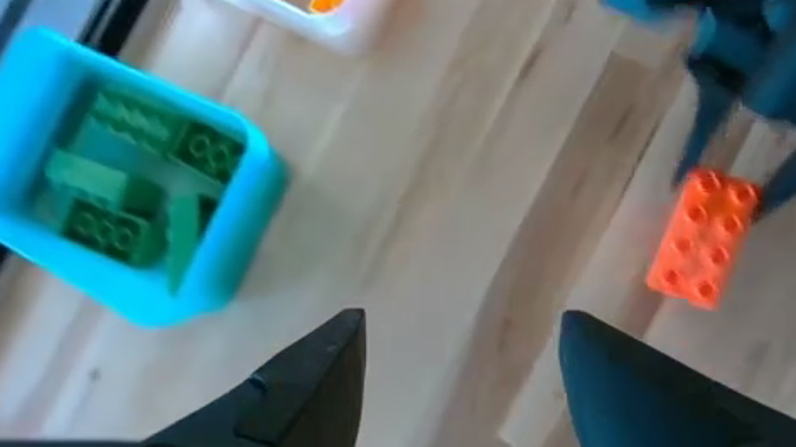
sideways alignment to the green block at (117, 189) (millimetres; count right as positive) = -205
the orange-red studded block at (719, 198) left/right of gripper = right
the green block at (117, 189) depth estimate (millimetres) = 345
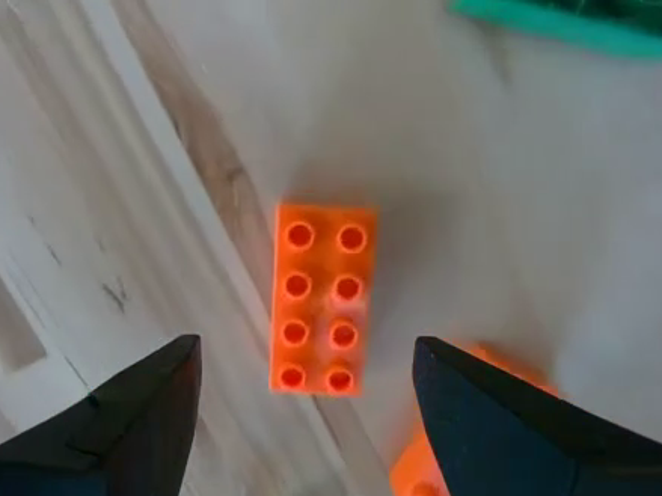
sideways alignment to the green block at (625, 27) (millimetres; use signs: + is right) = 89
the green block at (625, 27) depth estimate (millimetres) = 135
